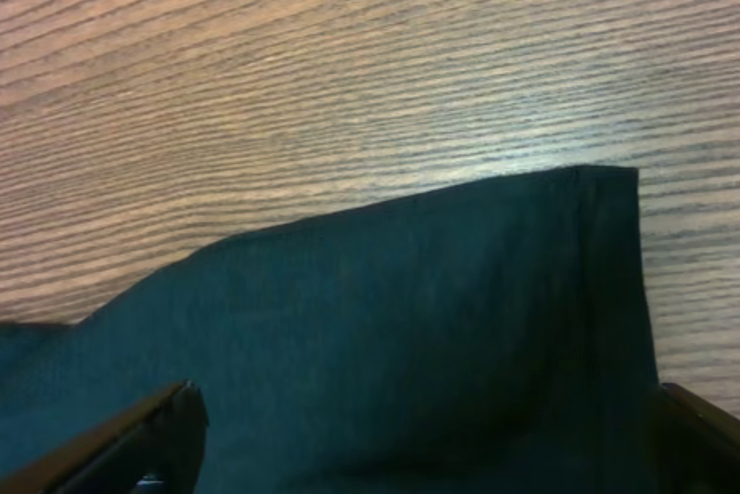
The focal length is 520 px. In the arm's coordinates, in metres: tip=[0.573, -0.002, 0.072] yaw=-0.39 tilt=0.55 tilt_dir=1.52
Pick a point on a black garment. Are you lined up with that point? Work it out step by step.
Black garment: pixel (406, 335)
Going straight down, the gripper lands at: (465, 353)
Error right in the picture ≈ -0.018 m
Error up in the picture ≈ 0.004 m
Picture right, in the arm's axes = (cos(yaw), sin(yaw)) = (cos(-0.39), sin(-0.39)) = (0.925, -0.380)
Picture up, in the arm's axes = (-sin(yaw), cos(yaw)) = (0.380, 0.925)
Move = error right × picture right + error up × picture up = -0.018 × (0.925, -0.380) + 0.004 × (0.380, 0.925) = (-0.015, 0.011) m
Goal = tip + move = (0.573, -0.002) + (-0.015, 0.011) = (0.558, 0.009) m
Distance to move = √((-0.015)² + 0.011²) = 0.019 m
Lined up (within 0.02 m)? 0.019 < 0.02, so yes
